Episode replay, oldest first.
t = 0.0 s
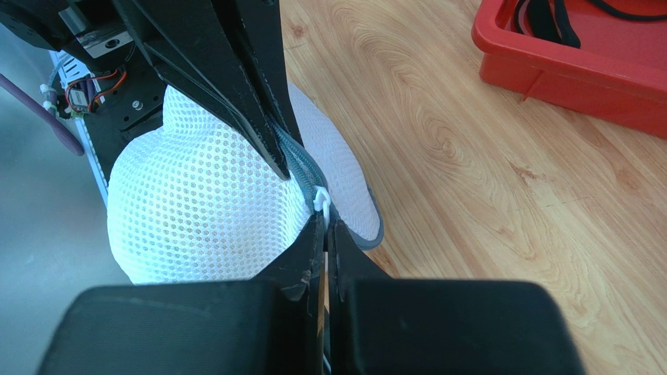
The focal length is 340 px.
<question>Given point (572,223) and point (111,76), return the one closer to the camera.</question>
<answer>Point (572,223).</answer>
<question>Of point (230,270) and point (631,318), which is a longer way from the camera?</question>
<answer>Point (631,318).</answer>
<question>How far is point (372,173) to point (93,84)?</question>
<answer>35.3 centimetres.</answer>
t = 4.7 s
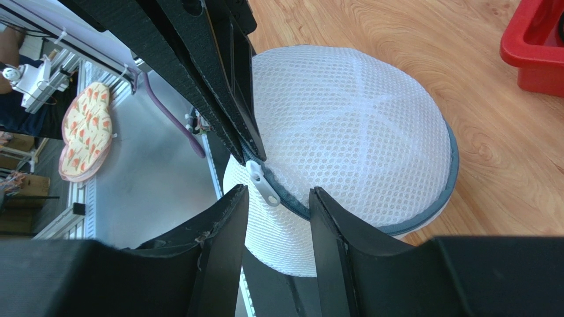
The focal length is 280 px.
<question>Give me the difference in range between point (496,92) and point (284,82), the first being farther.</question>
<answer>10.3 centimetres.</answer>
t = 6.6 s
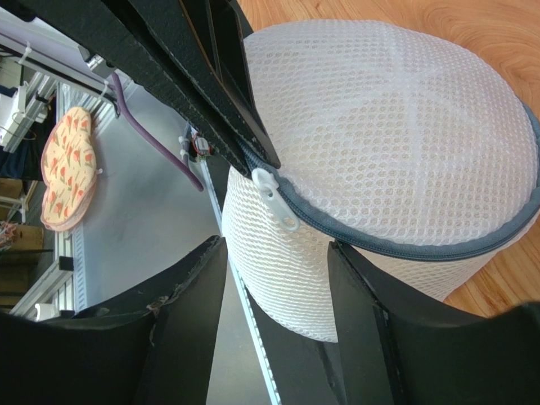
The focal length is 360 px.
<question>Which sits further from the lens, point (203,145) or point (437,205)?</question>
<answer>Point (203,145).</answer>
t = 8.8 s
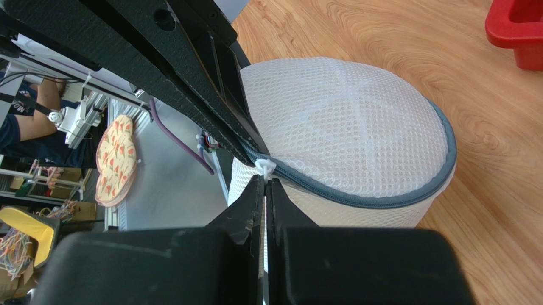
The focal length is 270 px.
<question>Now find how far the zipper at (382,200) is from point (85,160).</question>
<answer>157.3 centimetres.</answer>
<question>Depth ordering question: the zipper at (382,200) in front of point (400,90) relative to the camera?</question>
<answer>Yes.</answer>
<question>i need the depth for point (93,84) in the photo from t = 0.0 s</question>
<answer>39.9 centimetres.</answer>
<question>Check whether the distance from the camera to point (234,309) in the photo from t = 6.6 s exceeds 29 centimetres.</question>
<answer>Yes.</answer>
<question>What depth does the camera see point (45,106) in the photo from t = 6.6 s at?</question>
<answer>115.9 centimetres.</answer>
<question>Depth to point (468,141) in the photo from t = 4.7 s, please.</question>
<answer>28.7 centimetres.</answer>
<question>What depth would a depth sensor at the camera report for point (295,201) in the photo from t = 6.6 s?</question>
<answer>14.2 centimetres.</answer>
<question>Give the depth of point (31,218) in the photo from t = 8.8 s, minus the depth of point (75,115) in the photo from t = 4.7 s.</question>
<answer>190.1 centimetres.</answer>
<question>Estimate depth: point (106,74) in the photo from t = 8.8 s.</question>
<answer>68.8 centimetres.</answer>
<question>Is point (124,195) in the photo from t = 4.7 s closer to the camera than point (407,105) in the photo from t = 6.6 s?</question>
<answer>No.</answer>
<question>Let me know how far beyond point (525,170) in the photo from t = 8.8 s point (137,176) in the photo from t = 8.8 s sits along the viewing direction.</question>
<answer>49.7 centimetres.</answer>
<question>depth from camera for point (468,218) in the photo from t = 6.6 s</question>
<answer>14.7 centimetres.</answer>
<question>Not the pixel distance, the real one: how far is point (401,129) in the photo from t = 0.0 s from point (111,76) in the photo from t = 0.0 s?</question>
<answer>33.3 centimetres.</answer>
